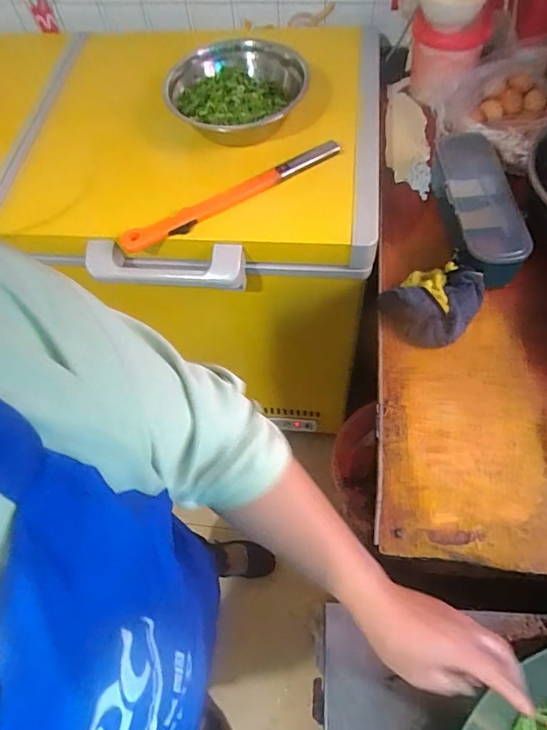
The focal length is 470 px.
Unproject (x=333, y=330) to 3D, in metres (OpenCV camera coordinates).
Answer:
(0.117, -0.068, 0.929)

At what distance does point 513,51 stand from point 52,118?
1.09 metres

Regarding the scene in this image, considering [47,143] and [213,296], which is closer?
[213,296]

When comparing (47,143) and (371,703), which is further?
(47,143)

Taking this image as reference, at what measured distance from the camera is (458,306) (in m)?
0.65

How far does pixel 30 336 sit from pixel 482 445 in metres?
0.55

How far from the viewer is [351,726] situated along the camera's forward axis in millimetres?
579

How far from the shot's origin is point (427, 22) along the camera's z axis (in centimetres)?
80.0

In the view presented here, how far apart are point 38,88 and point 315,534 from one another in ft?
4.01

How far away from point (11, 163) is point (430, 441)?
1245mm

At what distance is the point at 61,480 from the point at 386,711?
551 millimetres

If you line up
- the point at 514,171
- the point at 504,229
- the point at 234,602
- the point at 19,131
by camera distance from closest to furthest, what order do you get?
the point at 504,229, the point at 514,171, the point at 19,131, the point at 234,602

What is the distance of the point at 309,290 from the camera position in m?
0.81

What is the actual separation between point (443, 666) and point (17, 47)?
136.8 cm

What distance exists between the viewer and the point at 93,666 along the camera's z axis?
0.696 ft

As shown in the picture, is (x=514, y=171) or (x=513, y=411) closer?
(x=513, y=411)

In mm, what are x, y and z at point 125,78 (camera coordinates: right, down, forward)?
(-343, -663, 1098)

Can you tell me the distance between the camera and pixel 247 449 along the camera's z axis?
0.37 m

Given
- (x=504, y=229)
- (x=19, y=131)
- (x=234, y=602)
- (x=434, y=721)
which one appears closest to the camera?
(x=434, y=721)

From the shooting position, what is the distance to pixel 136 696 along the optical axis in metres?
0.23

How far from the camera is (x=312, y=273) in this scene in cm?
77.1

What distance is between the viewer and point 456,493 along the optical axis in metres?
0.57

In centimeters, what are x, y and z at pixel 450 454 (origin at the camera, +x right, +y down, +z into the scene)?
(22.4, 11.3, 59.9)
